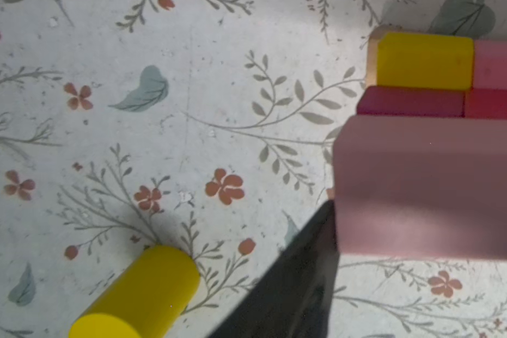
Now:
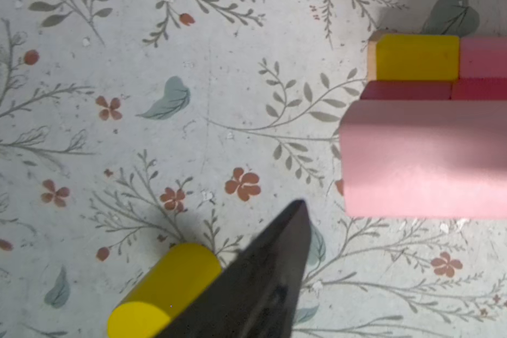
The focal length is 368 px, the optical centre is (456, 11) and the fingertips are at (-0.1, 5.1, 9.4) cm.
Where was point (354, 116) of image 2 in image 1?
[349, 132]
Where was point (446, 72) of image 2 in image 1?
[458, 80]
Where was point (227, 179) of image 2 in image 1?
[208, 180]
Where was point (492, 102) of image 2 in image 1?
out of view
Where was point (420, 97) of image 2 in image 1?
[428, 110]
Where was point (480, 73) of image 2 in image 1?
[497, 84]
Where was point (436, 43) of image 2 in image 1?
[447, 46]
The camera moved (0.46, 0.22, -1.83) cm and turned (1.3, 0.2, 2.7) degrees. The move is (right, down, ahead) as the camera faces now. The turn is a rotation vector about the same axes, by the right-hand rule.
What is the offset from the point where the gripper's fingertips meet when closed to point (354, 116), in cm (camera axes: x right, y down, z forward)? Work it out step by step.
Match in image 1: (349, 132)
Lens distortion: small
With the camera's turn undone = (349, 132) rotated by (-1.3, -0.2, -2.7) degrees = (353, 146)
Disparity in y = 146 - 116 = 30 px
Pixels from centre = 146 - 11 = 135 px
Depth = (focal length * move down - pixels from centre * move ahead) / disparity = (368 * 0.22 - 135 * (-1.83)) / 30 = (80.96 - (-247.05)) / 30 = 328.01 / 30 = 10.9 cm
Right of the camera: about -3.0 cm
Down from the camera: about 2.9 cm
From the fingertips = (right, down, depth) - fingertips = (-3.0, 2.9, 10.9) - (-0.1, 5.1, 9.4) = (-2.9, -2.2, 1.5) cm
Between the fingers? no
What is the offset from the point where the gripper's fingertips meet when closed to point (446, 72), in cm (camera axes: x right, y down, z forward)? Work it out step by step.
Match in image 1: (458, 80)
Lens distortion: small
With the camera's turn undone = (458, 80) rotated by (-1.3, -0.2, -2.7) degrees = (460, 89)
Disparity in y = 89 - 72 = 17 px
Pixels from centre = 89 - 11 = 78 px
Depth = (focal length * move down - pixels from centre * move ahead) / disparity = (368 * 0.22 - 78 * (-1.83)) / 17 = (80.96 - (-142.74)) / 17 = 223.7 / 17 = 13.2 cm
Right of the camera: about -0.4 cm
Down from the camera: about 2.0 cm
From the fingertips = (right, down, depth) - fingertips = (-0.4, 2.0, 13.2) - (-0.1, 5.1, 9.4) = (-0.3, -3.1, 3.8) cm
Between the fingers? no
